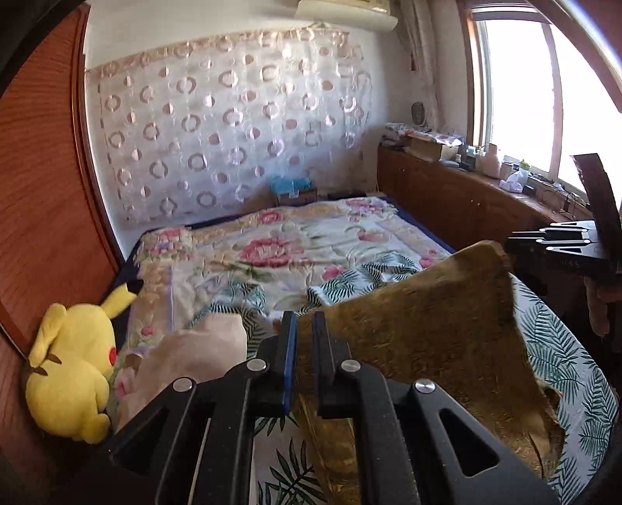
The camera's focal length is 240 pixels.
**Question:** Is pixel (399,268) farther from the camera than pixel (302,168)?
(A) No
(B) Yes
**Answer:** (A) No

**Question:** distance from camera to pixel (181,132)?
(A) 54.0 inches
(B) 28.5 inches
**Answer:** (A) 54.0 inches

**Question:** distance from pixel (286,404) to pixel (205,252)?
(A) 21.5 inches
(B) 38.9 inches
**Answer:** (B) 38.9 inches

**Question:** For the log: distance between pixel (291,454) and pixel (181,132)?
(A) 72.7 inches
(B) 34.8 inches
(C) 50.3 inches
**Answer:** (A) 72.7 inches

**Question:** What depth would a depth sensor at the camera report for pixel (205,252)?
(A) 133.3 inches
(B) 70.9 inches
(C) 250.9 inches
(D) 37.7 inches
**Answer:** (D) 37.7 inches

